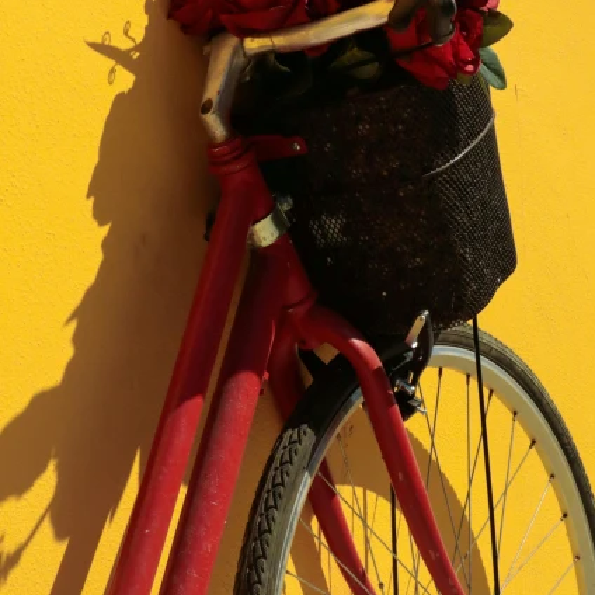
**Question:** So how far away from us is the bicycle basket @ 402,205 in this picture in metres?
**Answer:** 1.64 m

